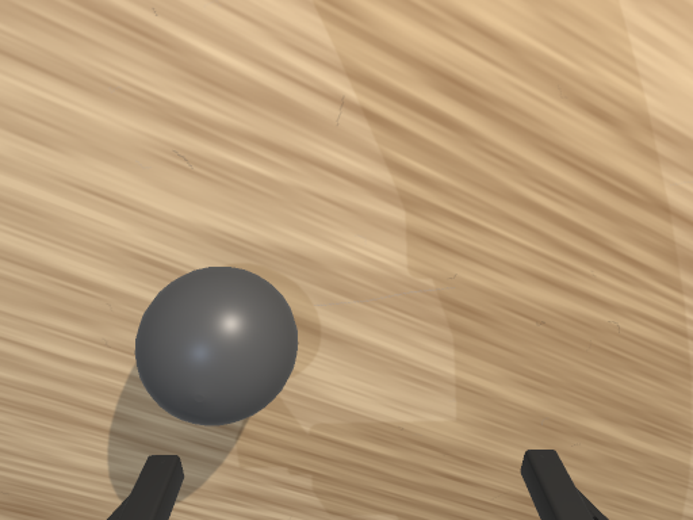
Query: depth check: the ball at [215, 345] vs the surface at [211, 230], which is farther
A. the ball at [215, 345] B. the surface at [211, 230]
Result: B. the surface at [211, 230]
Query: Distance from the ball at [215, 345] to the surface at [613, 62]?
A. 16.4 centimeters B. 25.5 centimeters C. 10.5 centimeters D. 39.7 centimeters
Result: A. 16.4 centimeters
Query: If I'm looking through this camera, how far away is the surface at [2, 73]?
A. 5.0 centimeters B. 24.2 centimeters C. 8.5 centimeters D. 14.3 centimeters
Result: D. 14.3 centimeters
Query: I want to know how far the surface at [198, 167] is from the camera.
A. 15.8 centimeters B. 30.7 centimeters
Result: A. 15.8 centimeters
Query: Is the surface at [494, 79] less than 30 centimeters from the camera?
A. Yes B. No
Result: A. Yes
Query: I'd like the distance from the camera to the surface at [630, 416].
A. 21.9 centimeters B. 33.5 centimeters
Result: A. 21.9 centimeters
